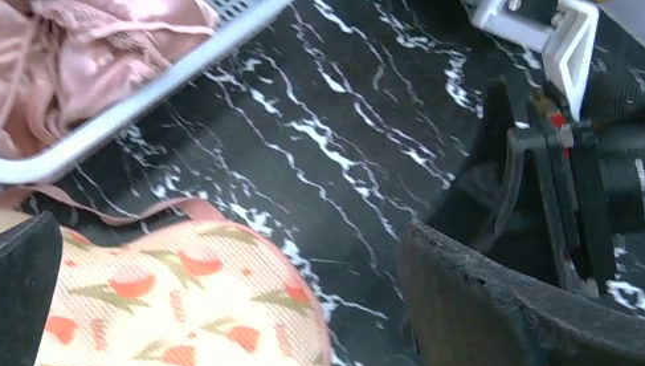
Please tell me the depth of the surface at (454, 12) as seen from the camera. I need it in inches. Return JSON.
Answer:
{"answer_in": 24.5}
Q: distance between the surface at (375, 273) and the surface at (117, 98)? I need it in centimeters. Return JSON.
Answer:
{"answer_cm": 24.3}
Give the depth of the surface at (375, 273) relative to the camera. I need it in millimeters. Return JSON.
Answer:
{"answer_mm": 468}
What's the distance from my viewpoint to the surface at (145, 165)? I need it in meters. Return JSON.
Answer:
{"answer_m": 0.445}
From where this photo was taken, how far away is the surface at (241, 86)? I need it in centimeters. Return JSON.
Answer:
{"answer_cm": 50.4}
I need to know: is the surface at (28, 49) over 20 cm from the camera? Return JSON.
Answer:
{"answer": true}
